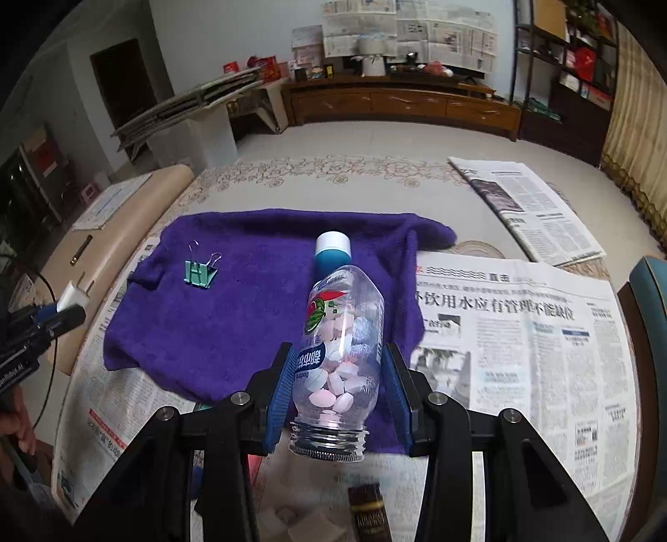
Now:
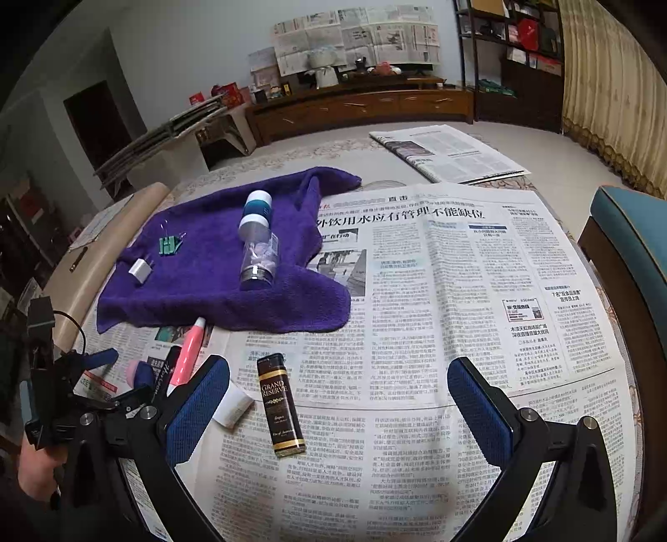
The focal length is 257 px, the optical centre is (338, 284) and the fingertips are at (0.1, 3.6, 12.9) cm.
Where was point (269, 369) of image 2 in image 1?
[366, 500]
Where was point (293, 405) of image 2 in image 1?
[390, 532]
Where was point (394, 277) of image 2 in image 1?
[497, 395]
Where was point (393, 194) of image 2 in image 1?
[494, 269]
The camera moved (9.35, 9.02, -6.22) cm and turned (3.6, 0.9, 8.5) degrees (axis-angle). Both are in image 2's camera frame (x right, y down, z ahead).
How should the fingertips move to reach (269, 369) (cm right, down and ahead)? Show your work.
In image 1: (366, 500)
Lens distortion: too large to triangulate
Depth: about 18.5 cm
Right of the camera: about -5.3 cm
Down from the camera: about 6.5 cm
Offset = (right, down, depth) - fingertips = (-5.3, 6.5, 18.5) - (0.1, 3.6, 12.9) = (-5.4, 2.9, 5.6) cm
Would closing now pinch that exact spot? no
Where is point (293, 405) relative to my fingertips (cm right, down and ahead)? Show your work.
In image 1: (390, 532)
Lens distortion: too large to triangulate
Depth: about 16.8 cm
Right of the camera: about -3.2 cm
Down from the camera: about 8.6 cm
Offset = (right, down, depth) - fingertips = (-3.2, 8.6, 16.8) - (0.1, 3.6, 12.9) = (-3.3, 5.0, 3.9) cm
Would closing now pinch that exact spot? no
